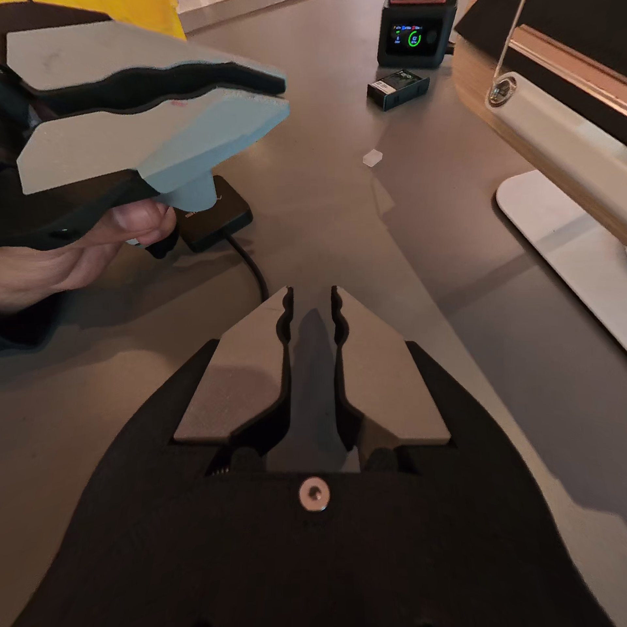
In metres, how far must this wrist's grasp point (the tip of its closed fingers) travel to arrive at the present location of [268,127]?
0.079

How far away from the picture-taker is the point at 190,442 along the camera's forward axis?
2.47 inches

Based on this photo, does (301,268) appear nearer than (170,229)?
No

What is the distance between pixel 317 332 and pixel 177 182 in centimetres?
11.5

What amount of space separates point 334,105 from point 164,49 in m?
0.253

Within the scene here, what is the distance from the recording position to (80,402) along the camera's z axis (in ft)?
0.562

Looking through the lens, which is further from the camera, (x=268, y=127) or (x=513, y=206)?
(x=513, y=206)

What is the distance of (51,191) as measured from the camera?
94 mm

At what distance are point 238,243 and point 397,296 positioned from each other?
0.135m

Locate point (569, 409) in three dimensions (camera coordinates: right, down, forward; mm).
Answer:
(143, 54, 147)

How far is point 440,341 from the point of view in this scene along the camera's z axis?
0.170m

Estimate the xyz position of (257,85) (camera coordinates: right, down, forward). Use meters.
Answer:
(-0.022, -0.091, 0.104)

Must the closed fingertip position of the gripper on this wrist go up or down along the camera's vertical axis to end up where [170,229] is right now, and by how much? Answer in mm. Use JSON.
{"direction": "up", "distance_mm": 40}

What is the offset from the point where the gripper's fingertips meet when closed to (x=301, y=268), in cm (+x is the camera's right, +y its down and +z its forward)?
(-0.9, -2.0, 5.0)

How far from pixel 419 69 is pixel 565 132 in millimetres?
303

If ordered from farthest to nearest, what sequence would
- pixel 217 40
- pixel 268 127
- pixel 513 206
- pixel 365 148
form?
pixel 217 40 → pixel 365 148 → pixel 513 206 → pixel 268 127

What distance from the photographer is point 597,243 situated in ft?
0.613

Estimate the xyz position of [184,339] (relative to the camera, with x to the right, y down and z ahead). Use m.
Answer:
(-0.091, 0.018, 0.185)

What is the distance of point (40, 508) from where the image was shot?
0.481ft

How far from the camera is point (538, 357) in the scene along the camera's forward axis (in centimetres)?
16.1

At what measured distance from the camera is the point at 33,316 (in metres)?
0.191

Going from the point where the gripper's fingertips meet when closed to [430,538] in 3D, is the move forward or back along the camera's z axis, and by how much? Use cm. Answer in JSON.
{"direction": "back", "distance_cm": 10.8}

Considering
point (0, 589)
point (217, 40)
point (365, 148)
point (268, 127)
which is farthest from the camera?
point (217, 40)

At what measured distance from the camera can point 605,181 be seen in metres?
0.098

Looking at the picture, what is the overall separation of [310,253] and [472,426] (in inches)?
6.58

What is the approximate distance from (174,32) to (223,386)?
0.880ft

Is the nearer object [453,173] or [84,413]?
[84,413]
